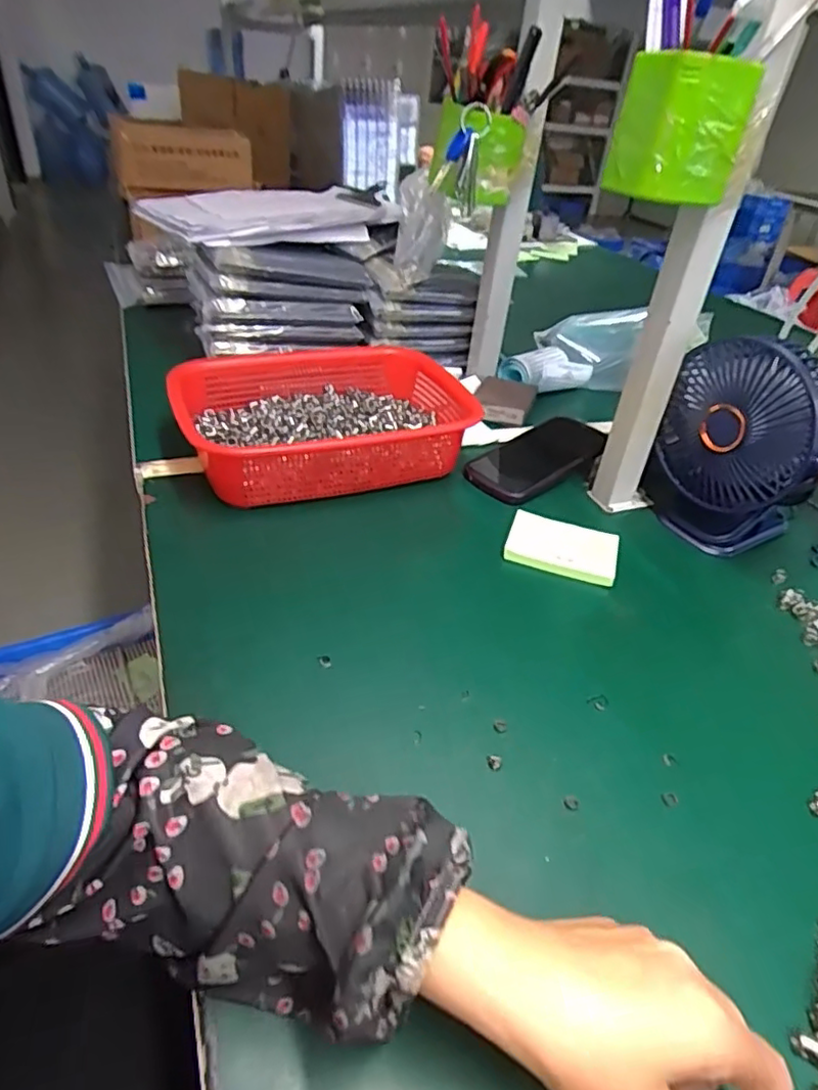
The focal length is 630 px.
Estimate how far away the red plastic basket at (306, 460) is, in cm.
64.8
